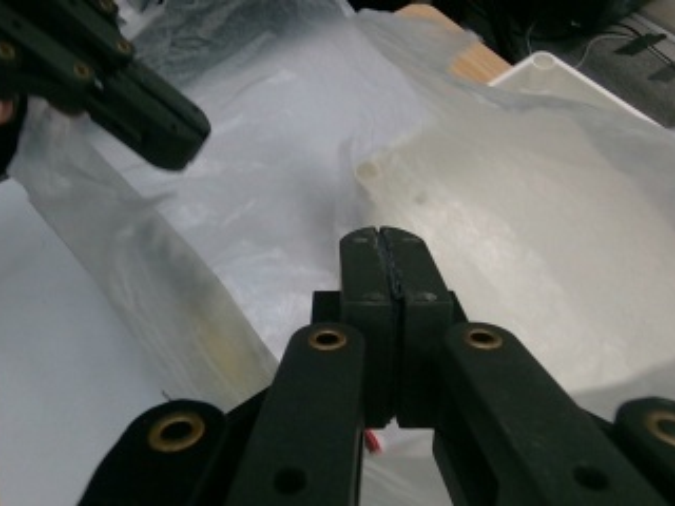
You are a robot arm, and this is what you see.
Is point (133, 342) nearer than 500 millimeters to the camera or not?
yes
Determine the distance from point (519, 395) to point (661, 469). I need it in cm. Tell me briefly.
The straight-line distance between point (519, 395) and point (661, 469) is 1.6 centimeters.
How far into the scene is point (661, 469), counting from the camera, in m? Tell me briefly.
From the lens, point (661, 469) is about 0.049 meters away.
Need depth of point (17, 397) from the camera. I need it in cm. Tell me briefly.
Point (17, 397) sits 35.2 centimeters from the camera.
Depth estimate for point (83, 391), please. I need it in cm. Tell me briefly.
Point (83, 391) is at a depth of 34.9 centimeters.
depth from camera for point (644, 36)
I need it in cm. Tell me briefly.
In camera coordinates, point (644, 36) has a depth of 149.1 centimeters.
